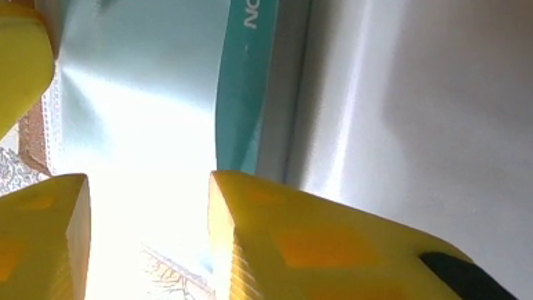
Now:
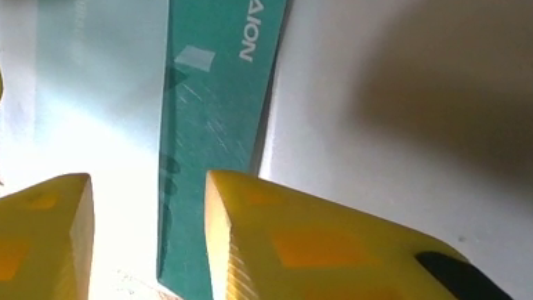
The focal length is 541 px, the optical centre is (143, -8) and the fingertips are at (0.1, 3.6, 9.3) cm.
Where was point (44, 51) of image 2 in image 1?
[101, 50]
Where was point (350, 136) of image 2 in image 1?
[428, 139]
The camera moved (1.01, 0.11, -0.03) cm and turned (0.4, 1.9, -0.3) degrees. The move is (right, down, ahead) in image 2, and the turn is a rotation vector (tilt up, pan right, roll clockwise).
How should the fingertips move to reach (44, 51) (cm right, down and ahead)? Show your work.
Match in image 1: (101, 50)
Lens distortion: small
Corrected for the turn = (101, 50) rotated by (-0.4, -1.9, 0.3) degrees = (83, 54)
Disparity in x = 83 - 44 = 39 px
Pixels from centre = 83 - 143 = -60 px
Depth = (focal length · move right - pixels from centre · move ahead) / disparity = (541 · 1.01 - (-60) · (-0.03)) / 39 = (546.41 - 1.8) / 39 = 544.61 / 39 = 14.0 cm
Right of the camera = (x - centre x) · depth / focal length = (44 - 143) · 14.0 / 541 = -2.6 cm
Down from the camera = (y - centre y) · depth / focal length = (51 - (-8)) · 14.0 / 541 = 1.5 cm
From the fingertips = (right, down, depth) - fingertips = (-2.6, 1.5, 14.0) - (0.1, 3.6, 9.3) = (-2.7, -2.1, 4.7) cm
Is that point where the fingertips would close? no
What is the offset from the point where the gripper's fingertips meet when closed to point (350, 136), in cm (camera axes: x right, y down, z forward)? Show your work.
Match in image 1: (428, 139)
Lens distortion: small
Corrected for the turn = (428, 139) rotated by (-0.4, -1.9, 0.3) degrees = (405, 142)
Disparity in x = 405 - 350 = 55 px
Pixels from centre = 405 - 143 = 262 px
Depth = (focal length · move right - pixels from centre · move ahead) / disparity = (541 · 1.01 - 262 · (-0.03)) / 55 = (546.41 - (-7.86)) / 55 = 554.27 / 55 = 10.1 cm
Right of the camera = (x - centre x) · depth / focal length = (350 - 143) · 10.1 / 541 = 3.9 cm
Down from the camera = (y - centre y) · depth / focal length = (136 - (-8)) · 10.1 / 541 = 2.7 cm
From the fingertips = (right, down, depth) - fingertips = (3.9, 2.7, 10.1) - (0.1, 3.6, 9.3) = (3.8, -0.9, 0.8) cm
Is that point where the fingertips would close? maybe
